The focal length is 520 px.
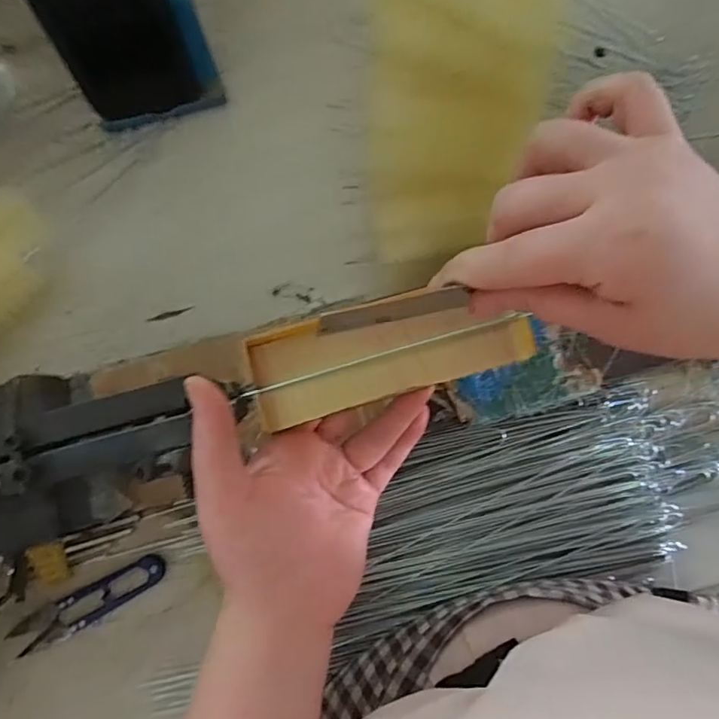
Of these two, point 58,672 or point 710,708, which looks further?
point 58,672

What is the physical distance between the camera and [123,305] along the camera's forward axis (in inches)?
16.42

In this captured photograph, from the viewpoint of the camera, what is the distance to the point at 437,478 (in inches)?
15.02

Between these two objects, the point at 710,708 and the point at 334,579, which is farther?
the point at 334,579

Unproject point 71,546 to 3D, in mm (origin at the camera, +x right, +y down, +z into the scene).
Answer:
(-211, 139, 391)

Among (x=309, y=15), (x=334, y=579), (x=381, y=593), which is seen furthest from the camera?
(x=309, y=15)

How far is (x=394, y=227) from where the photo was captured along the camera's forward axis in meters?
0.352

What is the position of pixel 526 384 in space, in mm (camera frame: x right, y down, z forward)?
(119, 18, 365)

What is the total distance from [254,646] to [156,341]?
0.261 m

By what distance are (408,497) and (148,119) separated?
357mm

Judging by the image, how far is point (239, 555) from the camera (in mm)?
224

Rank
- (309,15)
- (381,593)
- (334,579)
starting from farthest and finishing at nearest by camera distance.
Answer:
(309,15), (381,593), (334,579)

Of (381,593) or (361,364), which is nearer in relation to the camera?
(361,364)

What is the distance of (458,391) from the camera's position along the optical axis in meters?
0.363

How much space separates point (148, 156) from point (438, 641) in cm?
41.5

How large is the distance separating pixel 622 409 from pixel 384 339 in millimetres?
231

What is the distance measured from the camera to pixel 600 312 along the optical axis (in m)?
0.193

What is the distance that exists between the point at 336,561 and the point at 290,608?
1.17 inches

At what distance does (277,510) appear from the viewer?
236mm

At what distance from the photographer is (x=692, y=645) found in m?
0.201

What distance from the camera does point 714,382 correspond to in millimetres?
408

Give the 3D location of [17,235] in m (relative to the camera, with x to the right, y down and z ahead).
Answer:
(-0.250, -0.091, 0.400)

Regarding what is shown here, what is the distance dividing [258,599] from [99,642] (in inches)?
9.65
